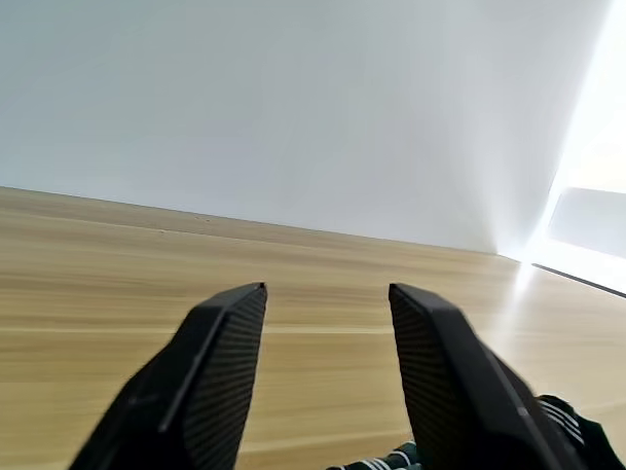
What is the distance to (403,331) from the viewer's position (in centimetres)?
8.6

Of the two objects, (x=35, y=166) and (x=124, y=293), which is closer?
(x=124, y=293)

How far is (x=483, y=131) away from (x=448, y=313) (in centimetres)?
87.4

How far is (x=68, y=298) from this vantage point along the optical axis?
10.87 inches

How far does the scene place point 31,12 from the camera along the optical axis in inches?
20.72

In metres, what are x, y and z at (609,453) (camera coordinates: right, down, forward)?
(0.202, 0.148, 0.191)

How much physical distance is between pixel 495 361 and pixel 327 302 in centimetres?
31.0

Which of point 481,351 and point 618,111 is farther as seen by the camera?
point 618,111

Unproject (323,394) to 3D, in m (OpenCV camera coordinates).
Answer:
(0.007, 0.114, 0.216)

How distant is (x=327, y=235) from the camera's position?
708 millimetres

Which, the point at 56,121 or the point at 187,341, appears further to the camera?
the point at 56,121

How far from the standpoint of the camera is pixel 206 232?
548 millimetres

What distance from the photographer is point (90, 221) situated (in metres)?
0.49

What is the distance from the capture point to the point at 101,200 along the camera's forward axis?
0.63 metres

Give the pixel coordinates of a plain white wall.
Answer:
(298, 91)

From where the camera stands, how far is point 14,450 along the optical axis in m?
0.14

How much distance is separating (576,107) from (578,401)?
0.91 m

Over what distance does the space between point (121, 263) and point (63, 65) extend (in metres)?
0.43
